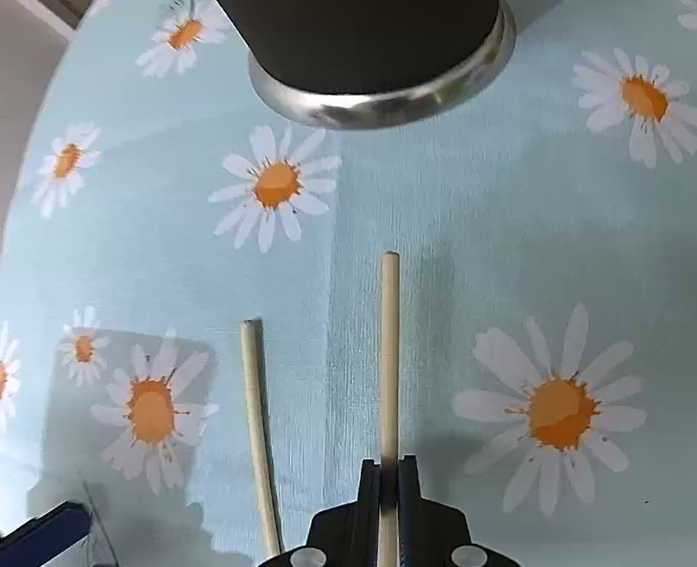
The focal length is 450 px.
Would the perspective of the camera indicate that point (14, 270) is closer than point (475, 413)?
No

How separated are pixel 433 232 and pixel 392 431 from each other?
0.069 meters

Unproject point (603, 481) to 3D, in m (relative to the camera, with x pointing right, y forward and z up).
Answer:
(0.084, 0.117, -0.062)

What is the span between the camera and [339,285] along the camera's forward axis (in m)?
0.156

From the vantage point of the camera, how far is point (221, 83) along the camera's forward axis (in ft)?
0.641

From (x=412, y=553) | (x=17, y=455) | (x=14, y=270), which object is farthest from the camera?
(x=14, y=270)

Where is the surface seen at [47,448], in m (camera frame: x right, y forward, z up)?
(-0.159, 0.179, -0.076)

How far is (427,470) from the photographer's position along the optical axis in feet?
0.438

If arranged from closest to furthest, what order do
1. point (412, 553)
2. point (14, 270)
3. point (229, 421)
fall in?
point (412, 553) → point (229, 421) → point (14, 270)

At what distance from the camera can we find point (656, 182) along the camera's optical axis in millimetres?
135

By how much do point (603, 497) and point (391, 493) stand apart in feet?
0.239

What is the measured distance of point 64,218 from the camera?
0.679 feet

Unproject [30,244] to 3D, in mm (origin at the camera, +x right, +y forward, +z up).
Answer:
(-187, 213, 32)

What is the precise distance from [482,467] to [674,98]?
0.171 m

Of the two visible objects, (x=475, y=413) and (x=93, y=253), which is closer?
(x=475, y=413)

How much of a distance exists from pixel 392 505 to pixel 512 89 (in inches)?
6.18

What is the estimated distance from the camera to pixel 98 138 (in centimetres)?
21.3

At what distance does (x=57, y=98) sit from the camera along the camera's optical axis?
0.242 meters

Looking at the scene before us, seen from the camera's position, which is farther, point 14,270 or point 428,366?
point 14,270

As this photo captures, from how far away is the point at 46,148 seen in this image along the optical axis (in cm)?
23.0

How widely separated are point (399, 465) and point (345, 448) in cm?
3.3

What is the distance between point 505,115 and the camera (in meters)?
0.155

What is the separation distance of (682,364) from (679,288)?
2.7 cm
